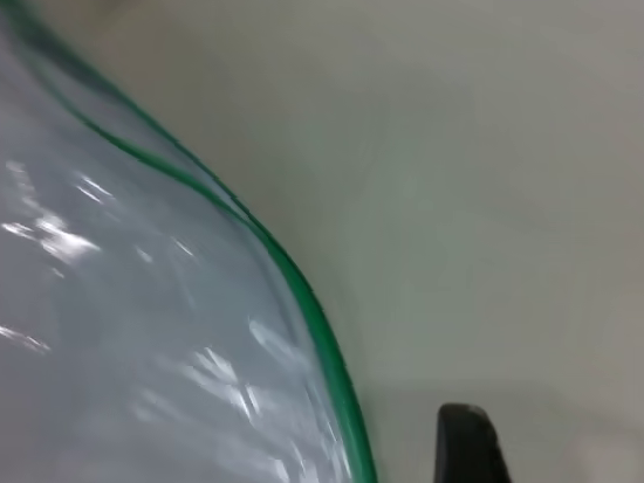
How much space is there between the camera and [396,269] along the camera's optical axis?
0.343 metres

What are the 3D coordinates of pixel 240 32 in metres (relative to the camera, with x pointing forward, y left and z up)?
(0.372, 0.042, 0.108)

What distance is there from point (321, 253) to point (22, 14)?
0.199 m

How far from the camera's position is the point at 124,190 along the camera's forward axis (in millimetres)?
351

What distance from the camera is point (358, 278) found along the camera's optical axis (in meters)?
0.342

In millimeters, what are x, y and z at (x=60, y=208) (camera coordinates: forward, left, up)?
(349, 128, 16)

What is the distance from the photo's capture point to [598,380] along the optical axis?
33.1 cm

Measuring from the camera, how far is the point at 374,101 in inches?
14.30

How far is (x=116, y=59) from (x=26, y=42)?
1.86 inches

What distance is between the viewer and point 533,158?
1.170 ft

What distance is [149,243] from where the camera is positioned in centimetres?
34.5

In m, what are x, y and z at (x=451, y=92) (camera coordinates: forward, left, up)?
(0.364, -0.065, 0.075)

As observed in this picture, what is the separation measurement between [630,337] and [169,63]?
26.2 cm

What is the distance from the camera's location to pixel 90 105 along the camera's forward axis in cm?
36.2

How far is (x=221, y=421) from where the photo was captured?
0.325 meters

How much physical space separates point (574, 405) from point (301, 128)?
0.186m

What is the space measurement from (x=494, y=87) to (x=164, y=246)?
18.4 cm

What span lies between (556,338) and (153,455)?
19.4 cm
